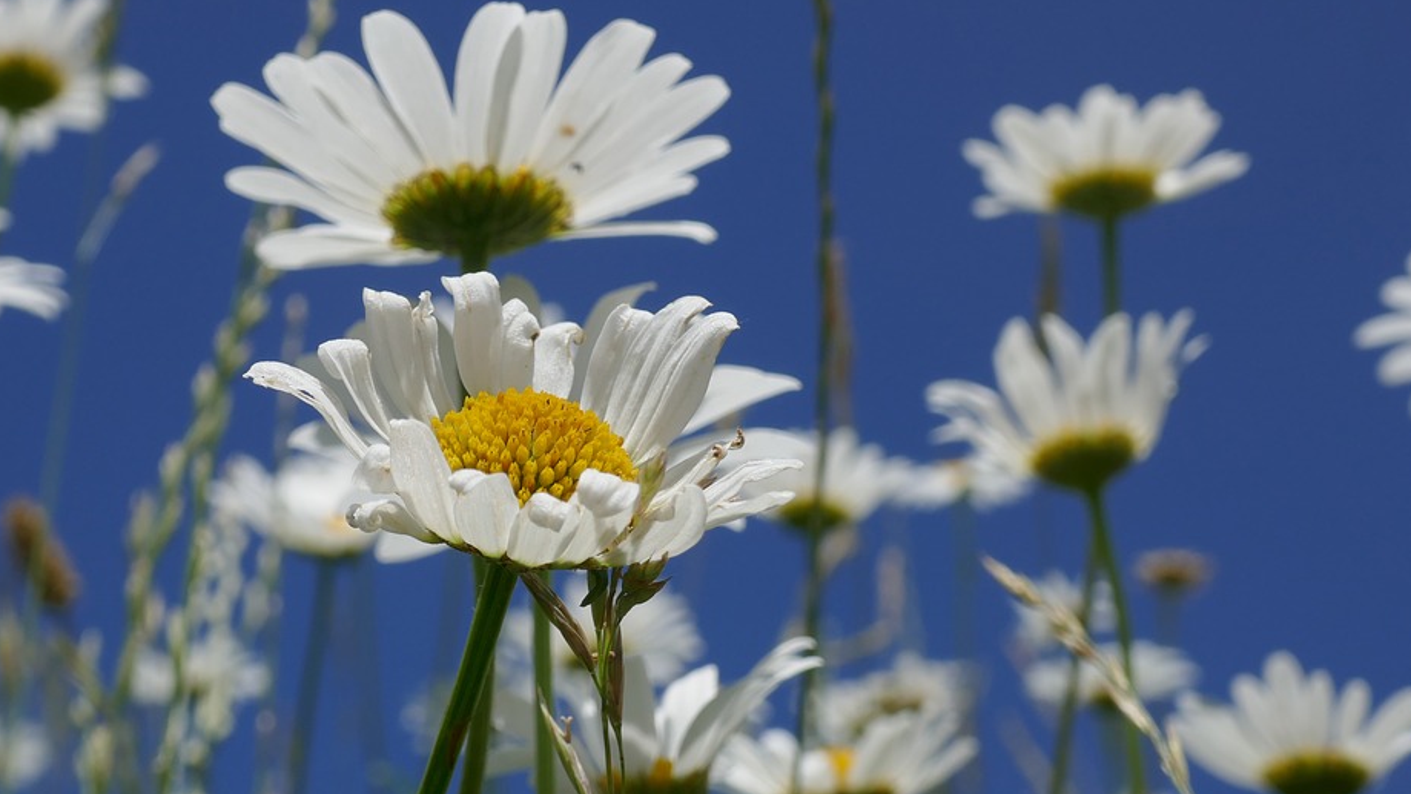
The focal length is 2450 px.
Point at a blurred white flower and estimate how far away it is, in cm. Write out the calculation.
Pixel: (472, 142)
Edges: (228, 172), (723, 102)
Apparent span = sqrt((723 - 228)^2 + (172 - 102)^2) = 500 px
True span: about 5.5 cm
Depth = focal length * true span / apparent span = 2450 * 5.5 / 500 = 26.9 cm
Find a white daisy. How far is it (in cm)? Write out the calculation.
Pixel: (535, 427)
Edges: (247, 375), (782, 466)
Apparent span = sqrt((782 - 247)^2 + (466 - 375)^2) = 543 px
True span: about 4.7 cm
Depth = focal length * true span / apparent span = 2450 * 4.7 / 543 = 21.2 cm
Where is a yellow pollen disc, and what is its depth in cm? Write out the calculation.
Pixel: (530, 441)
Edges: (432, 424), (634, 464)
Apparent span = sqrt((634 - 432)^2 + (464 - 424)^2) = 206 px
True span: about 1.8 cm
Depth = focal length * true span / apparent span = 2450 * 1.8 / 206 = 21.4 cm
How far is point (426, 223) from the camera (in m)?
0.27
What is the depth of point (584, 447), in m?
0.21
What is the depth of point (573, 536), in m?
0.20
